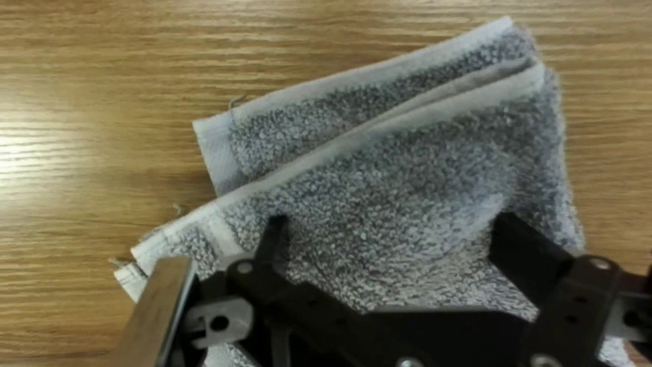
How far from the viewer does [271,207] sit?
6.02 inches

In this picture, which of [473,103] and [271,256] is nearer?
[271,256]

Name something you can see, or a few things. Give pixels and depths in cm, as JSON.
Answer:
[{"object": "folded grey cloth towel", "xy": [377, 193], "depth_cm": 15.2}]

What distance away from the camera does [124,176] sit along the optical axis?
167 millimetres

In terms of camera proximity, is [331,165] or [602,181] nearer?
[331,165]

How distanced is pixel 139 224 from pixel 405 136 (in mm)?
126

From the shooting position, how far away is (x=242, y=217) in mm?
154

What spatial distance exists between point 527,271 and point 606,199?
76 mm

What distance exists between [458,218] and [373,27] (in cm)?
8.6

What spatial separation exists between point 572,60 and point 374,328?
14.5 centimetres

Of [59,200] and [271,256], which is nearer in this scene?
[271,256]

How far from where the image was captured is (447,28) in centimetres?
14.9

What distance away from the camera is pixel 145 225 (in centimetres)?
17.3

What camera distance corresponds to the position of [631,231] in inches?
7.06

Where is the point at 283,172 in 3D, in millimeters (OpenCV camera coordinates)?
(-18, -5, 150)

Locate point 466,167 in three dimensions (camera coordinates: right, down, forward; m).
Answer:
(0.055, -0.007, 0.149)

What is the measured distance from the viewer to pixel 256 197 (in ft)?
0.50

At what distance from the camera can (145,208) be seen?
171mm
